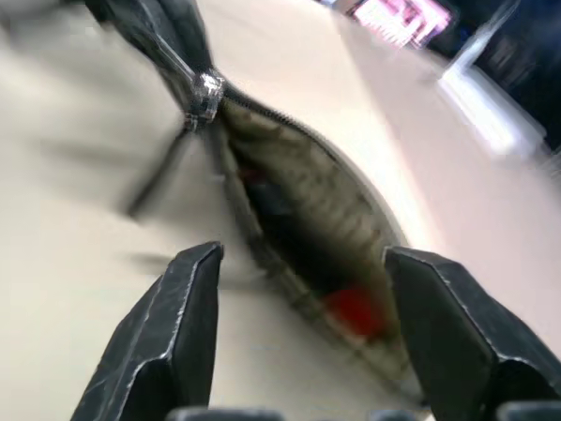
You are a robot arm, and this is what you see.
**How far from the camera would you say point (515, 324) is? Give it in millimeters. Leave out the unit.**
65

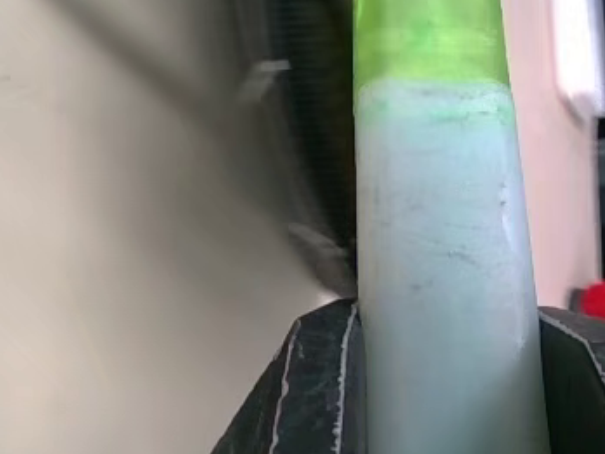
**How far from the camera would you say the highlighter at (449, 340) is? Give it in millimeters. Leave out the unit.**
82

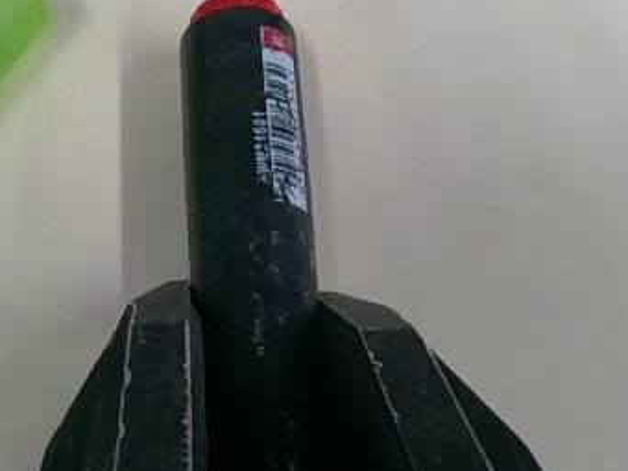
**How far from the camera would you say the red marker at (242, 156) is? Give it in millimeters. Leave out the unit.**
99

